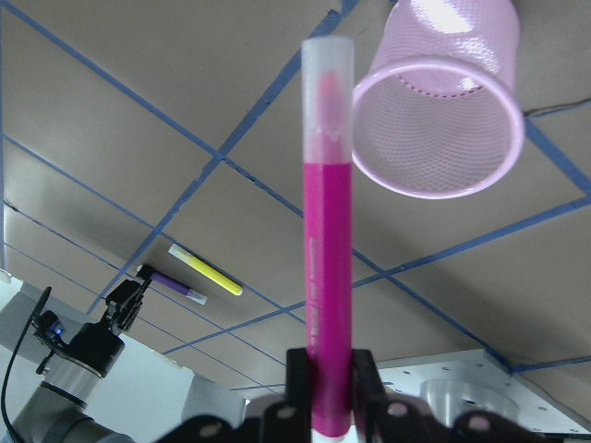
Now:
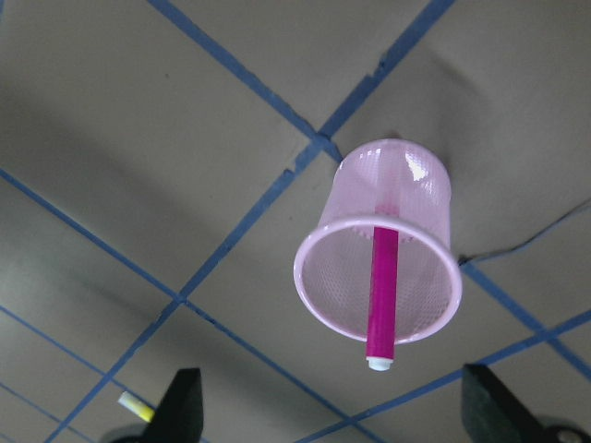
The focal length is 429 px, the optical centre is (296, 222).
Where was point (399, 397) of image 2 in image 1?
[433, 253]
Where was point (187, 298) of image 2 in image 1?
[227, 156]
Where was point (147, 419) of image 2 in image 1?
[195, 267]
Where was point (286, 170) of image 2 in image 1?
[331, 11]
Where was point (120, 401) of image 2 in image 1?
[170, 251]
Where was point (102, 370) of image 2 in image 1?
[151, 224]
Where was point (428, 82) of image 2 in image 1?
out of view
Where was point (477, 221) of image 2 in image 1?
[545, 70]
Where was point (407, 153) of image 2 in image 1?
out of view
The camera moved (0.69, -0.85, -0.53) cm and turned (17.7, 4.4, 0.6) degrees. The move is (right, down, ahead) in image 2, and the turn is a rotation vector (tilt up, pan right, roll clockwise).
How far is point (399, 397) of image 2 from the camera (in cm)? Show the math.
Same point in image 1: (433, 253)
Lens distortion: small
With the camera's turn undone = (433, 253) rotated by (-17.7, -4.4, -0.6) degrees = (407, 390)
Parallax in x = 407 - 399 = 8 px, too small to triangulate
Depth by eye ≈ 44.1 cm
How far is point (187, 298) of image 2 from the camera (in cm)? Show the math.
Same point in image 1: (227, 156)
Lens distortion: small
With the camera's turn undone = (227, 156) rotated by (-17.7, -4.4, -0.6) degrees = (192, 291)
Parallax in y = 291 - 298 = -7 px, too small to triangulate
Depth by eye ≈ 43.7 cm
